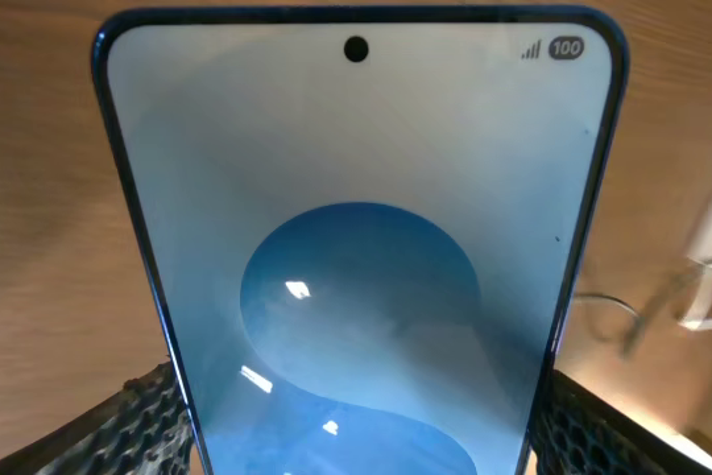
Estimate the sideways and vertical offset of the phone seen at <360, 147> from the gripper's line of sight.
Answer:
Shift 1 millimeter to the left and 55 millimeters up.
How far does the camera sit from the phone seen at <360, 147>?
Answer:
68 millimeters, roughly.
